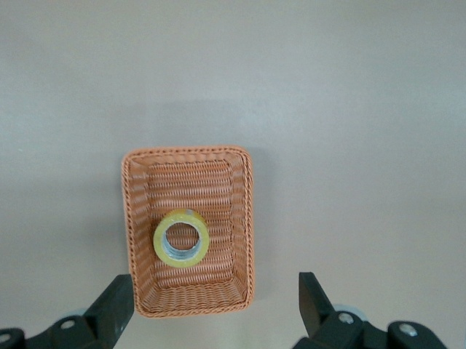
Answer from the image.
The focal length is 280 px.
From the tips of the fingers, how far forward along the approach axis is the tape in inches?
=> 16 inches
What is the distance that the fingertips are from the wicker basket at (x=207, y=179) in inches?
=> 17 inches
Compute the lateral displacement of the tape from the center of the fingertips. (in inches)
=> 4 inches left
